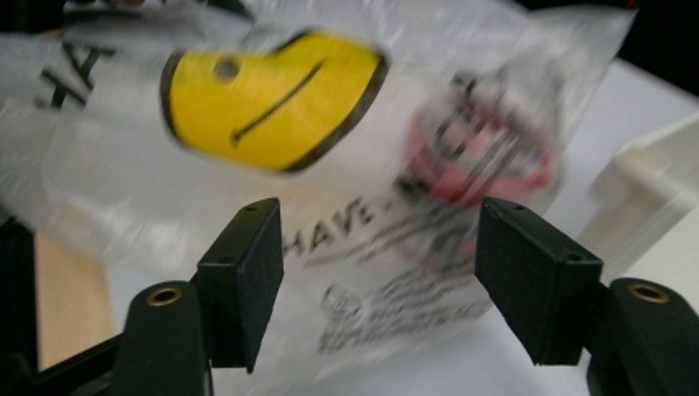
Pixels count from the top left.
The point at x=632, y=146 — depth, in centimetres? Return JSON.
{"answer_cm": 16.6}
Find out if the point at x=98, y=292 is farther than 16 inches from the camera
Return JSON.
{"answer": false}
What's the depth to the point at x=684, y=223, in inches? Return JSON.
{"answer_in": 9.8}
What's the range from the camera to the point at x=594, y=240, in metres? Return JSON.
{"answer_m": 0.176}
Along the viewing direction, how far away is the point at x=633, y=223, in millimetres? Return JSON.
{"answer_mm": 150}
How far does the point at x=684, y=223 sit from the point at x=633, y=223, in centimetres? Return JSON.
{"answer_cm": 15.2}
